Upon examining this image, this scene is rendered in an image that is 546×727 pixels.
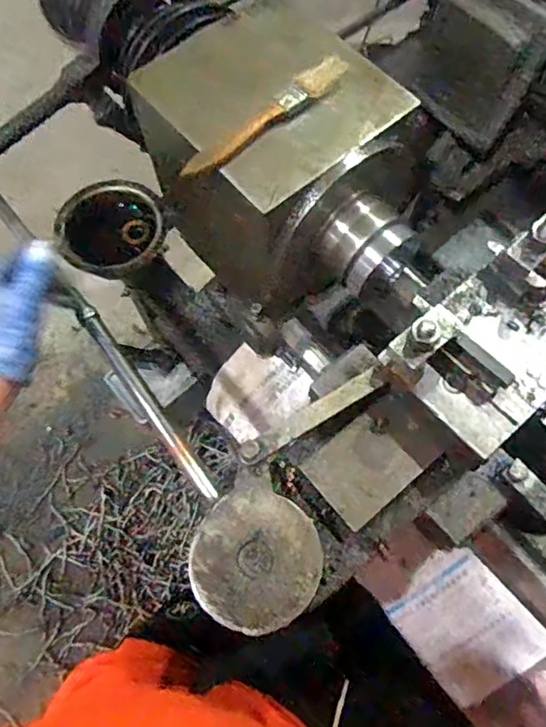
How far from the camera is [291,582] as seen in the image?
0.413 m

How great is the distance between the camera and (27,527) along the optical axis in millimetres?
1312

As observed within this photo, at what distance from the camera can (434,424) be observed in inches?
18.33

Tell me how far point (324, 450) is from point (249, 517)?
81 mm

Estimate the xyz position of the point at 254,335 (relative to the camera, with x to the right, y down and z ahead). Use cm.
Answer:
(-1.8, -2.8, 55.9)

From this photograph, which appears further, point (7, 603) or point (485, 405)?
point (7, 603)

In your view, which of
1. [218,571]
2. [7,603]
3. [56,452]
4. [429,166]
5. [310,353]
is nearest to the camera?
[218,571]

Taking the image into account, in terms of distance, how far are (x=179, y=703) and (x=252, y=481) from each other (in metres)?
0.212

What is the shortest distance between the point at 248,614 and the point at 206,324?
387 millimetres

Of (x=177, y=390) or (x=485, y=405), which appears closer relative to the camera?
(x=485, y=405)

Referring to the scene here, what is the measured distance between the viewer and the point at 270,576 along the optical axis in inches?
16.41

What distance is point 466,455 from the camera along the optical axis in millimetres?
462

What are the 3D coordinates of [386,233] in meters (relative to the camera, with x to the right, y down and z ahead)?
(0.088, -0.101, 0.432)

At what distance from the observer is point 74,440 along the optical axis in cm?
138.3

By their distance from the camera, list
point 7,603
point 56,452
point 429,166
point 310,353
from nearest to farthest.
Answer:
point 310,353 → point 429,166 → point 7,603 → point 56,452

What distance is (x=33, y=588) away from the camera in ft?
4.056

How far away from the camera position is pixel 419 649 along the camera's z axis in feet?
1.788

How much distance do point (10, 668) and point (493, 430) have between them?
3.939 ft

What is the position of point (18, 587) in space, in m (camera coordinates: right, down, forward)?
(-0.562, 0.496, 1.236)

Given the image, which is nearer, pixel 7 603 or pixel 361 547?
pixel 361 547

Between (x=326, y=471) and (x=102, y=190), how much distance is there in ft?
1.489

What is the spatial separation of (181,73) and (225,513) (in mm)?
356

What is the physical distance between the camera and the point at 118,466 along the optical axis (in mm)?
1342
